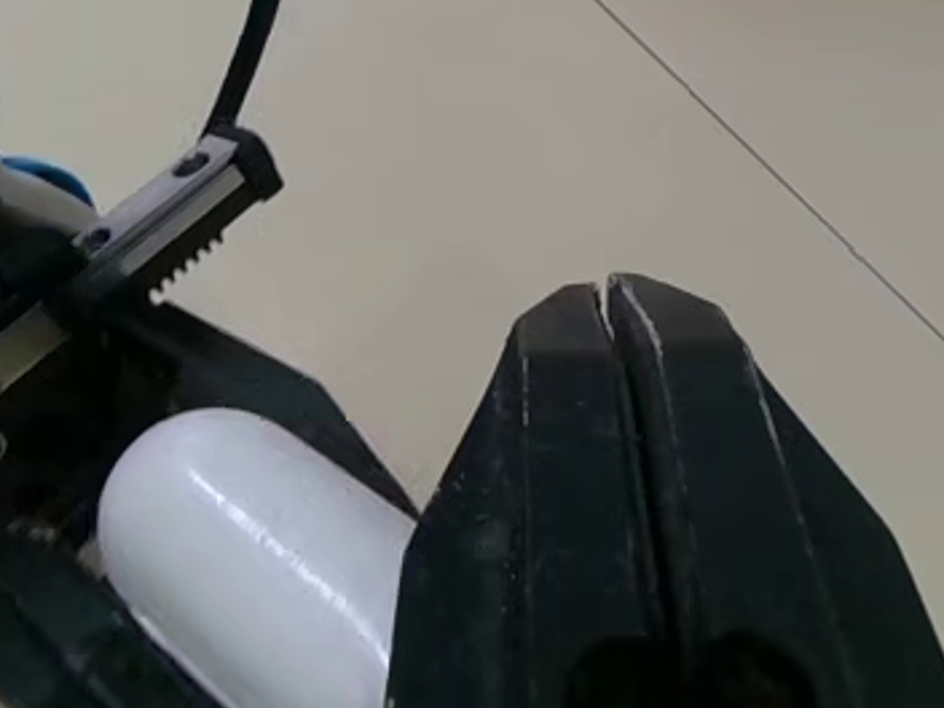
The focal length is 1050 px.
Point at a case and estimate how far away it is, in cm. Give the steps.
Pixel: (253, 543)
Edges: (205, 686), (390, 507)
Size in the image = sqrt((390 - 205)**2 + (686 - 507)**2) = 257 px
Physical size ~ 2.3 cm
Depth = focal length * physical size / size in the image = 1050 * 2.3 / 257 = 9.4 cm
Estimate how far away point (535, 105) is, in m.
0.393
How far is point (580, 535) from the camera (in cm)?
6.2
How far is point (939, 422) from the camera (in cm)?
28.5
